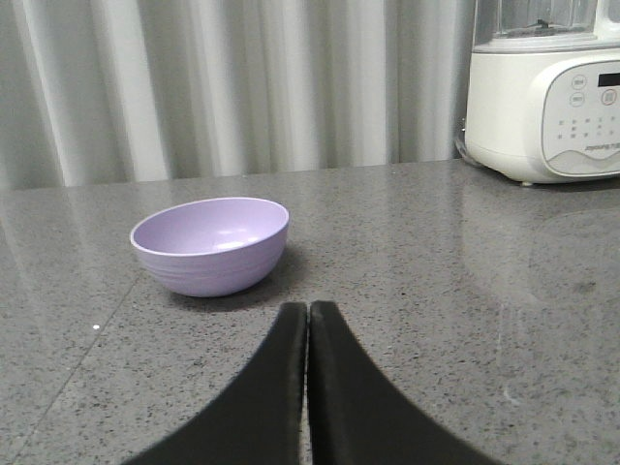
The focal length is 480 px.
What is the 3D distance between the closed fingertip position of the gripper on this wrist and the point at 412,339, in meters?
0.229

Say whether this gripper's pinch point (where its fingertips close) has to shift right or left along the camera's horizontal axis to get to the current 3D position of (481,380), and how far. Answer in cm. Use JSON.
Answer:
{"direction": "right", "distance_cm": 10.3}

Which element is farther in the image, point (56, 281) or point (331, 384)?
point (56, 281)

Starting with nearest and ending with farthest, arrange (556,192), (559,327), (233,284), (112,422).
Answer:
(112,422), (559,327), (233,284), (556,192)

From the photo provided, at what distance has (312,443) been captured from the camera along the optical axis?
104 millimetres

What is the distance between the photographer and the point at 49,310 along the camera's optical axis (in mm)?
409

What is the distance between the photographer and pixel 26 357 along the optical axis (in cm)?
34.7

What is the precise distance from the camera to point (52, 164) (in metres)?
0.821

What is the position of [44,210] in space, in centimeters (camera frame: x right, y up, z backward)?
(-37.1, 1.0, -67.7)

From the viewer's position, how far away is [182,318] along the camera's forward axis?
0.381 metres

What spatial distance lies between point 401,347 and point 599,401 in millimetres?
114

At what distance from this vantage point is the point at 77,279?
0.462 metres

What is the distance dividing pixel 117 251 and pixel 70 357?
190 millimetres

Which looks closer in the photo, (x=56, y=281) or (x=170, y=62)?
(x=56, y=281)

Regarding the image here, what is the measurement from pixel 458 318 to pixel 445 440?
0.306 metres

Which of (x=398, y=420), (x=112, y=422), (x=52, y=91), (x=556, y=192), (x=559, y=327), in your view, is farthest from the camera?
(x=52, y=91)

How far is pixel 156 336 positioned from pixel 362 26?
55.5 cm

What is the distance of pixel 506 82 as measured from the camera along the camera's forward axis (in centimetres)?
59.1

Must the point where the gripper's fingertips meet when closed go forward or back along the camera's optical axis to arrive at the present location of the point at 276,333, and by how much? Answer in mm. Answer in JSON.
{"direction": "back", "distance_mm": 23}

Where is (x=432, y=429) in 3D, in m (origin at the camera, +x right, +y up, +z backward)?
(0.017, -0.029, -0.068)

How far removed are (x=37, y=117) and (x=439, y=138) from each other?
0.660 m

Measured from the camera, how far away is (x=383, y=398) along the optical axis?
76mm

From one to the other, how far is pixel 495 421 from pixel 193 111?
0.659 meters

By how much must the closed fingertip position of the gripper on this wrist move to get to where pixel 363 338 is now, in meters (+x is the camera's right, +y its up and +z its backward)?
(0.037, -0.054, -0.217)

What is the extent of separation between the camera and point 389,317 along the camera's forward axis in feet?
1.181

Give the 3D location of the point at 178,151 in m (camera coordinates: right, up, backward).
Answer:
(-0.217, 0.110, -0.797)
